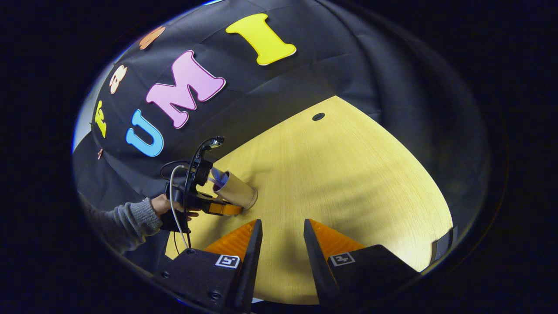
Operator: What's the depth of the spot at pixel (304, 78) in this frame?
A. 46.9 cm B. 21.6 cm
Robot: A.
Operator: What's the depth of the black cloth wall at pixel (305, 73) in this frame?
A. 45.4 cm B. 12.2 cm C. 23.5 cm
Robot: A.
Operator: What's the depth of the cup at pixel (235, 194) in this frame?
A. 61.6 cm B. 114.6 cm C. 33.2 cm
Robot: C.
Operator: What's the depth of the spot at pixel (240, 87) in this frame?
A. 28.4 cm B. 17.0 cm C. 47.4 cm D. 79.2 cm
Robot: C.
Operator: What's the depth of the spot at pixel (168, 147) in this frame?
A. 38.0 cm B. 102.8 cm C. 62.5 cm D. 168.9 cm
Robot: C.
